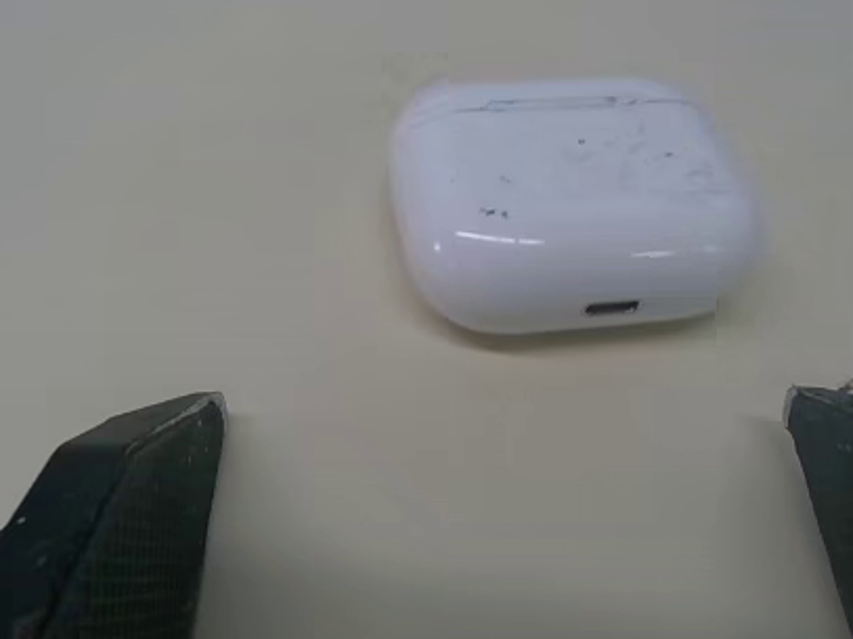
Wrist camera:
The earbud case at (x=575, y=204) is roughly 1.9 in across.
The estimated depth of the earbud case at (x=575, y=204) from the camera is 4.3 in.
